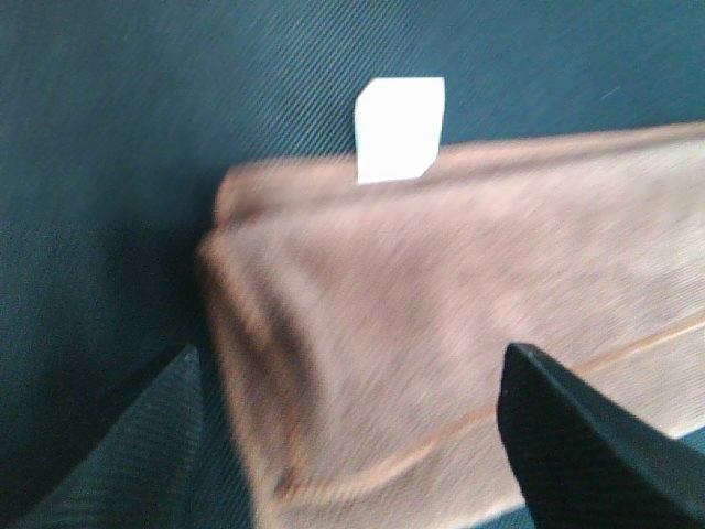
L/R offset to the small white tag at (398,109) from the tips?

Right: 1.9 centimeters

